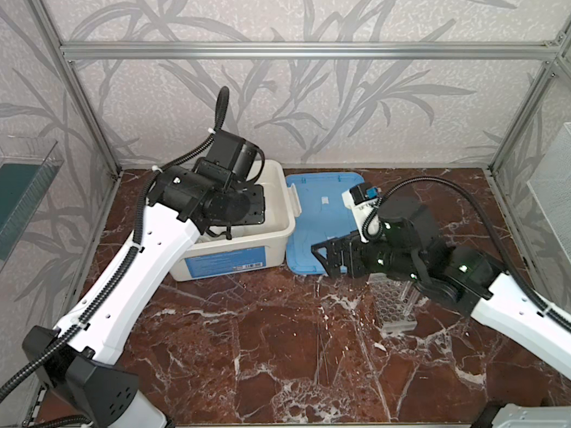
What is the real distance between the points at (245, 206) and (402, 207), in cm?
24.8
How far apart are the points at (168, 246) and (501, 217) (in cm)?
98.8
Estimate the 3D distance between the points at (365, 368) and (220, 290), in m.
0.377
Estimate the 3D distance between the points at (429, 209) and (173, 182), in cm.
33.2
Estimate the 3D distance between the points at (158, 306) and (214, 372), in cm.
21.4
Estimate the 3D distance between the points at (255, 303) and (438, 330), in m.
0.426
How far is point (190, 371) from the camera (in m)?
0.852
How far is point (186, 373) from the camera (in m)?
0.849
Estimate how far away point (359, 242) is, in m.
0.637
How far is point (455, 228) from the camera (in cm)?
109.6
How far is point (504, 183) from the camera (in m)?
1.255
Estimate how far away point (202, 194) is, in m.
0.489
